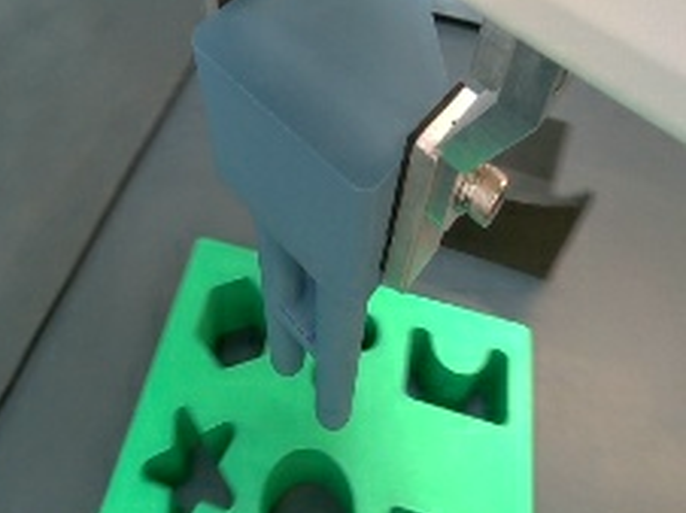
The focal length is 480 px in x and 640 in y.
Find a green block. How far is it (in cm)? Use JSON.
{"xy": [432, 472], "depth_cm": 26.6}
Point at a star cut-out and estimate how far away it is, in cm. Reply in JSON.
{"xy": [189, 472], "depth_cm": 31.7}
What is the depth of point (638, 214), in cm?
40.1
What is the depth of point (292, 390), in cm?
29.0
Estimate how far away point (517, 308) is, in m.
0.366
